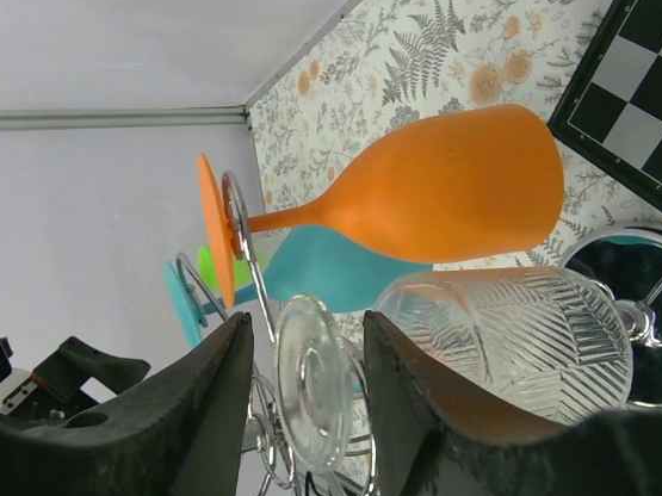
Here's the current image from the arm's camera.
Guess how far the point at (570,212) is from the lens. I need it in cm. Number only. 45.7
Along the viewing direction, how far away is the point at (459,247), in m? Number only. 0.259
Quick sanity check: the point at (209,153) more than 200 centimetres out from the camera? no
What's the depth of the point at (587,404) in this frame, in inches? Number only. 6.4
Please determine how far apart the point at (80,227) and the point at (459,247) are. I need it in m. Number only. 0.881
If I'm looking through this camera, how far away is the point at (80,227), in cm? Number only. 95.5
